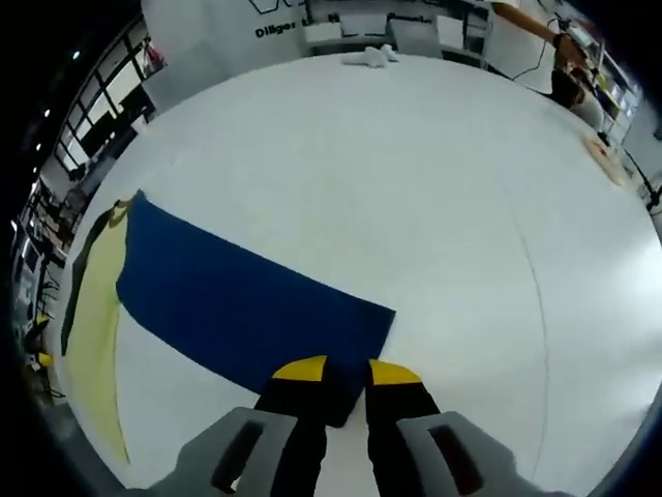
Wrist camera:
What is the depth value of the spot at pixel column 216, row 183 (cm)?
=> 23.0 cm
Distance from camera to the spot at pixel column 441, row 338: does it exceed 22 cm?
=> No
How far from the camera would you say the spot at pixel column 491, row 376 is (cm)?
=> 11.6 cm
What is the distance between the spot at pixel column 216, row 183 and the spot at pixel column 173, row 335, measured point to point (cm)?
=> 18.5 cm
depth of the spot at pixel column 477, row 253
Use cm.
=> 15.9 cm
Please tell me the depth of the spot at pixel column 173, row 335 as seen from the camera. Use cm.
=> 14.3 cm
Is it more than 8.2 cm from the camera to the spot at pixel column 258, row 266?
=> Yes
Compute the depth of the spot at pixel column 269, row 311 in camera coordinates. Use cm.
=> 14.9 cm
